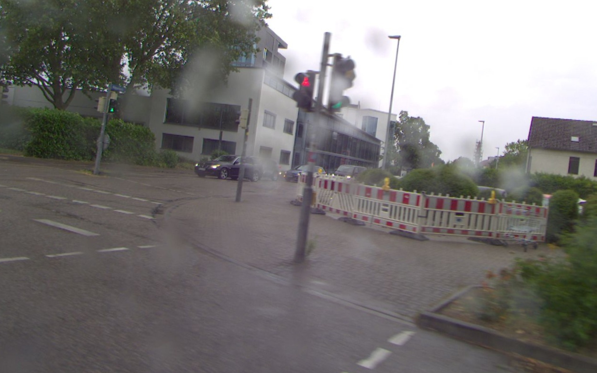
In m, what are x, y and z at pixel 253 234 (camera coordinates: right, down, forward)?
(-0.90, 0.92, 9.58)

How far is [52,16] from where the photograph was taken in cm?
2626

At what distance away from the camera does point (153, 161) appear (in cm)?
3111

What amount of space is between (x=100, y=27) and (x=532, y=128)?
148 feet

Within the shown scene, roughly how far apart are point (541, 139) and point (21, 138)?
4738 centimetres

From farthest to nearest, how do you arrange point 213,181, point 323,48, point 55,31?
1. point 55,31
2. point 213,181
3. point 323,48

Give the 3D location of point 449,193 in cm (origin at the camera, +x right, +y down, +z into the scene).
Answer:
(471, 21, 1435)

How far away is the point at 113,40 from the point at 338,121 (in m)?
26.3

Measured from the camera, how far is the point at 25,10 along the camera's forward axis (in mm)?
27566

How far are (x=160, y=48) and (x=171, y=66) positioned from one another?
86.9 inches

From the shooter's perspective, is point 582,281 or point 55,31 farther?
point 55,31

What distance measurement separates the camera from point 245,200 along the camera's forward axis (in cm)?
1633

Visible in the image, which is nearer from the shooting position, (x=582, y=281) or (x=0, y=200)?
(x=582, y=281)

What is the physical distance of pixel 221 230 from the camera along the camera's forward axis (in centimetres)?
965

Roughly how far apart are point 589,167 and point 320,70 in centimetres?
4870

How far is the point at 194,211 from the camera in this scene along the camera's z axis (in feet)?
39.9

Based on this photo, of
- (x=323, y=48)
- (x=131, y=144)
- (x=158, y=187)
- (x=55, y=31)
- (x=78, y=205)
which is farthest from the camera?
(x=131, y=144)

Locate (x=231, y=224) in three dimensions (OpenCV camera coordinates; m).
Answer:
(-1.49, 0.80, 10.66)

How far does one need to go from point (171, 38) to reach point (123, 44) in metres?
3.03

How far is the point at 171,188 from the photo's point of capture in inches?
698

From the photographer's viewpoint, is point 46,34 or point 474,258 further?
point 46,34

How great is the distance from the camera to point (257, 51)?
37.7 metres

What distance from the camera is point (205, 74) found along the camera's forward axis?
30645 mm
